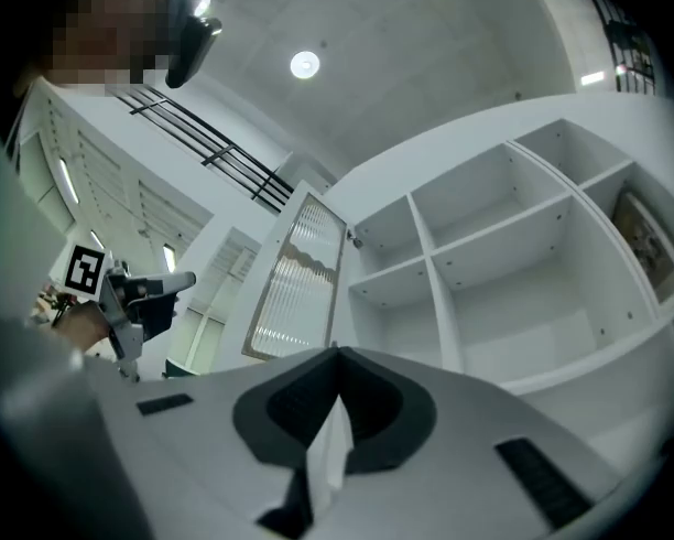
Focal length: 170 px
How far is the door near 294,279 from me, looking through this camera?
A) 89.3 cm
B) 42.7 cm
B) 42.7 cm
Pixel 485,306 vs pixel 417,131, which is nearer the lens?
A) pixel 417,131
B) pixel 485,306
B) pixel 485,306
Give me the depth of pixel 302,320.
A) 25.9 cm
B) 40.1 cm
B) 40.1 cm
